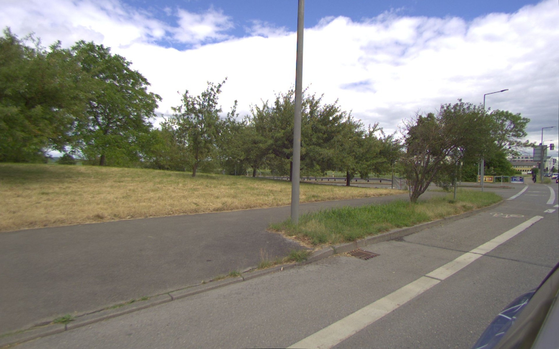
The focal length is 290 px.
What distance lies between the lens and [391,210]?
26.9 feet

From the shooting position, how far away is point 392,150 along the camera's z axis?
2400cm

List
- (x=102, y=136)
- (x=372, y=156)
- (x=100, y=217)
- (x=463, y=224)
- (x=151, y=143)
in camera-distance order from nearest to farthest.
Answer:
(x=100, y=217) → (x=463, y=224) → (x=102, y=136) → (x=151, y=143) → (x=372, y=156)

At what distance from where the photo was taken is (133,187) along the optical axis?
1041cm

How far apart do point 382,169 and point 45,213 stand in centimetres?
2188

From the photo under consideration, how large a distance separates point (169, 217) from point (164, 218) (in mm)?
234

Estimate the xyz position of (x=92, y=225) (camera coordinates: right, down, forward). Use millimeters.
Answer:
(-4083, 1162, 6440)

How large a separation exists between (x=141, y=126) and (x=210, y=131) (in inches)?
507

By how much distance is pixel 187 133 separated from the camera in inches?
571

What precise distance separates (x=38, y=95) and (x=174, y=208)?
6308 millimetres

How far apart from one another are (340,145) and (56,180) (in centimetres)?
1718

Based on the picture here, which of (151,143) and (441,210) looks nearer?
(441,210)

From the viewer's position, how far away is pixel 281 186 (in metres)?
14.7

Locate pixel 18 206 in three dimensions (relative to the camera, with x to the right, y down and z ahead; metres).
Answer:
(-6.20, 0.83, 6.97)

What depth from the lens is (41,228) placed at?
19.9 feet

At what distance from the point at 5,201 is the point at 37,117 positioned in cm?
328

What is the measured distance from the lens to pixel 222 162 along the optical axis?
3233 centimetres

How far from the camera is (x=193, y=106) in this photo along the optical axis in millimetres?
16120

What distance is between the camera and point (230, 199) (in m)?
10.4

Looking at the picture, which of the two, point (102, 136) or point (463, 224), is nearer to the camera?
point (463, 224)

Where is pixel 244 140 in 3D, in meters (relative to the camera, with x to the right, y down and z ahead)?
(-2.02, -1.95, 18.95)

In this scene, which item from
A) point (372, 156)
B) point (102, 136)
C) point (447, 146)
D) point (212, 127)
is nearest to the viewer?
point (447, 146)

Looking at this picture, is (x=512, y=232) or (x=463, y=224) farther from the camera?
(x=463, y=224)
